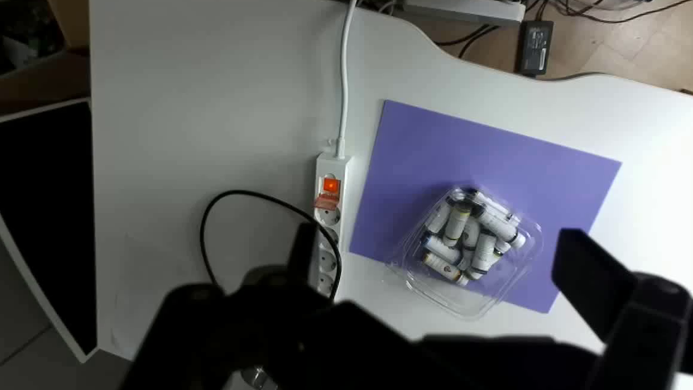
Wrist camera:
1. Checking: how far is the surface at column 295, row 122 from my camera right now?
Approximately 66.0 cm.
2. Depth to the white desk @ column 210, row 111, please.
Approximately 68.8 cm.
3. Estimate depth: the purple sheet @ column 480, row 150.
Approximately 61.0 cm.
